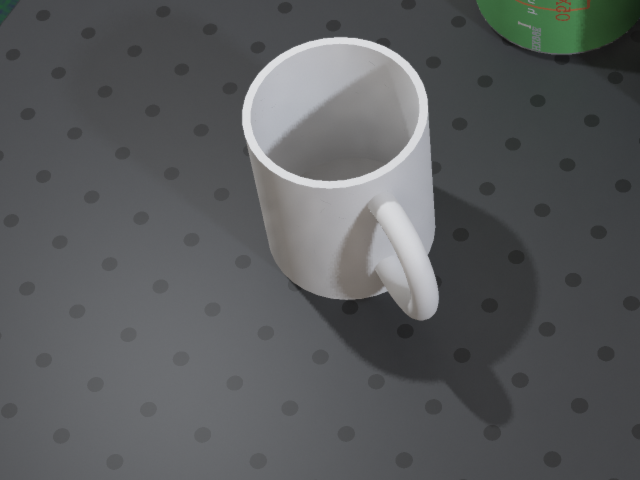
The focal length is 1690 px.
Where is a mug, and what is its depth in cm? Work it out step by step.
Position in the image: (338, 137)
Opposite edges: (330, 38), (346, 299)
Size in pixels = √((346 − 330)² + (299 − 38)²) = 261 px
Physical size ≈ 10.1 cm
Distance = focal length × physical size / size in pixels = 1690 × 10.1 / 261 = 65.4 cm
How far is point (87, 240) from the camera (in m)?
0.68
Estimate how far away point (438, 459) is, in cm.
61.6
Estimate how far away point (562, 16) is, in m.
0.68
